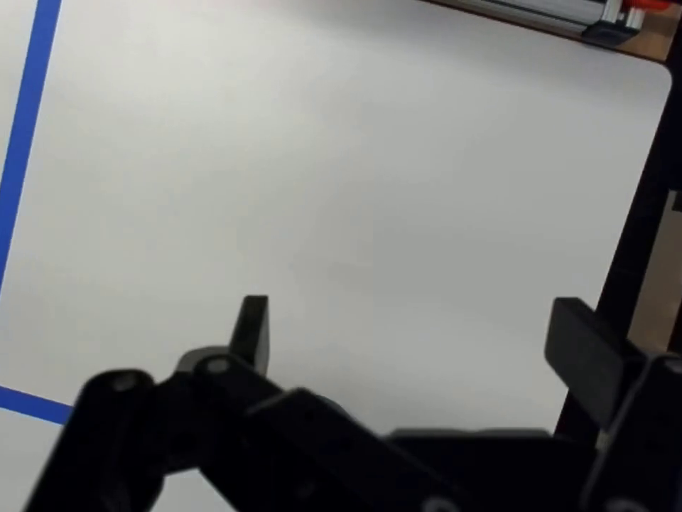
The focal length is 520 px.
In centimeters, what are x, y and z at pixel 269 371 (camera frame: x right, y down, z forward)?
(-7.6, 12.3, 54.9)

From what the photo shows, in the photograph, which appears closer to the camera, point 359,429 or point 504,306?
point 359,429

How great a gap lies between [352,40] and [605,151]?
0.271 meters

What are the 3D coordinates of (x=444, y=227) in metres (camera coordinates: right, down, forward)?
(0.104, -0.028, 0.535)

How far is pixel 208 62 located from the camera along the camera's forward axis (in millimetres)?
515

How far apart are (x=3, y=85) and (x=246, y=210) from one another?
281mm

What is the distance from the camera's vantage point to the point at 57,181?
527 millimetres

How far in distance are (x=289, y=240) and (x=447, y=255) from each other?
0.162 metres

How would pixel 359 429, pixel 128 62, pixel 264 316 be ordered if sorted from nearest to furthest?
pixel 359 429, pixel 264 316, pixel 128 62

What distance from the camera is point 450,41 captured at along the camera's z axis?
516 millimetres

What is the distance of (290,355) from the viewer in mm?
547

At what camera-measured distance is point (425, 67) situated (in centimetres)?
51.8

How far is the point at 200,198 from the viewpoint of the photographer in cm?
52.9

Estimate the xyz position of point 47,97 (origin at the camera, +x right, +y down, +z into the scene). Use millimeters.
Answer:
(-301, -162, 518)

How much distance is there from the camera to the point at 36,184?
527mm

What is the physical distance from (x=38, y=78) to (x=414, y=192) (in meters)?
0.401

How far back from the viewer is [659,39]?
1.689ft

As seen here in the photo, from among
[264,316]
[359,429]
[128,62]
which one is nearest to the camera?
[359,429]

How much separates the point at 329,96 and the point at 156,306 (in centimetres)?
28.1

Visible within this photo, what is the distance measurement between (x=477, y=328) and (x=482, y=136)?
0.638 ft

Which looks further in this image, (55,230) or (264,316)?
(55,230)

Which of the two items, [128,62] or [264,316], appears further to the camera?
[128,62]

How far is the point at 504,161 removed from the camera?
528mm
